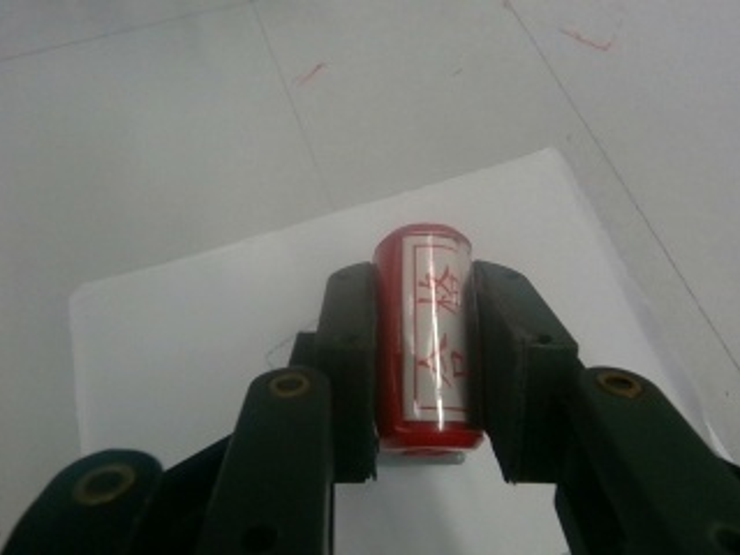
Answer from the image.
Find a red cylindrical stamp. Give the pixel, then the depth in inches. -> column 422, row 336, 3.5 inches
